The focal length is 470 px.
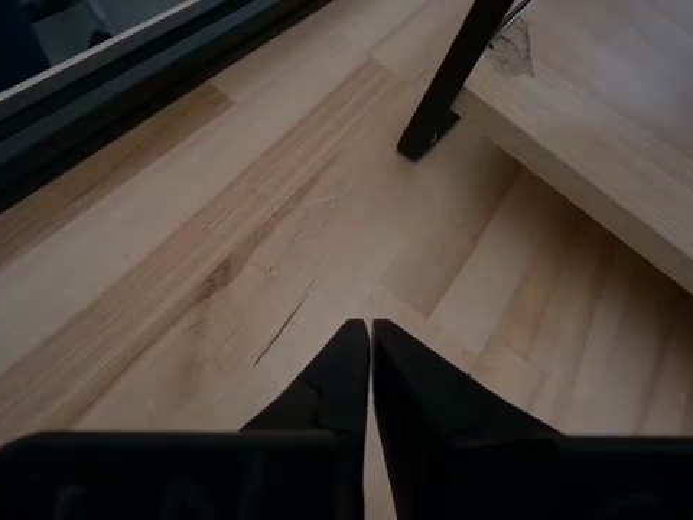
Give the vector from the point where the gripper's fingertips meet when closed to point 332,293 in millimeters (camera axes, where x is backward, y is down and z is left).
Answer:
(-55, -8, 12)

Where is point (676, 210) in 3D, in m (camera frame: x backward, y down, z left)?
(-0.177, -0.019, -0.123)

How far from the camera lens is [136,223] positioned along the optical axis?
15.7 centimetres

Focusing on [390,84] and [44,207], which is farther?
[390,84]

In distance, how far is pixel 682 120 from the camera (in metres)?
0.208

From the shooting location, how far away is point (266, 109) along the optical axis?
0.197 m

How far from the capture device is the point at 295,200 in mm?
179

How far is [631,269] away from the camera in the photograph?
21.3cm

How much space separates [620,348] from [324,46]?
18.8 centimetres

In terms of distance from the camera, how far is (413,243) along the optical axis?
18.5 centimetres

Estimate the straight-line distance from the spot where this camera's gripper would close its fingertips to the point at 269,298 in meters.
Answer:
0.059

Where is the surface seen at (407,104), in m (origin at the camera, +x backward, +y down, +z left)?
(-0.223, -0.074, -0.029)

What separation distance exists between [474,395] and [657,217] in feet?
0.471

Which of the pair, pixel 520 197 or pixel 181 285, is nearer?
pixel 181 285

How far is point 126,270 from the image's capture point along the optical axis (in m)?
0.149

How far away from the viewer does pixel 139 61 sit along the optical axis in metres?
0.184

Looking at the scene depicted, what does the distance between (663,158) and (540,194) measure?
0.048 m

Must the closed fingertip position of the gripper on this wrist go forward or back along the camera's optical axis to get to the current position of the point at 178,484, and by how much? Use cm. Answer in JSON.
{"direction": "back", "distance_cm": 7.6}

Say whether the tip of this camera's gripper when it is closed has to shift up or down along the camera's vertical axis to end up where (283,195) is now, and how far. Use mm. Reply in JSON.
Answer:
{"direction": "up", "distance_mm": 45}

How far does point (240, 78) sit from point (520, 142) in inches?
4.68

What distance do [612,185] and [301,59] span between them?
0.143 m

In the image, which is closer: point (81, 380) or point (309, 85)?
point (81, 380)

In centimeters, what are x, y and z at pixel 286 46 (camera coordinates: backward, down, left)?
(-22.0, -10.0, 2.8)

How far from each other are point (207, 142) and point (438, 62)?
13.4 cm

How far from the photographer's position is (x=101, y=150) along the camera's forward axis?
0.546 feet
